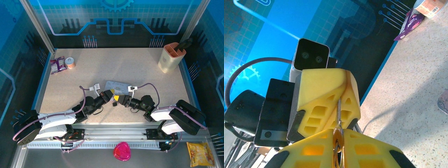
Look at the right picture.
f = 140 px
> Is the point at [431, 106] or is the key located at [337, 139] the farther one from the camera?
point at [431, 106]
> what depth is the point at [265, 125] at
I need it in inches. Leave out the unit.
5.1
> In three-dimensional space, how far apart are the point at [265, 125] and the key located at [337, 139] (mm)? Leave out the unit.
85
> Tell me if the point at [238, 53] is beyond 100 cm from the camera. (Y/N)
N
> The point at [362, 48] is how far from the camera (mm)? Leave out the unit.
703
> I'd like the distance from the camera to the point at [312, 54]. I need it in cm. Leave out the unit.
17.3
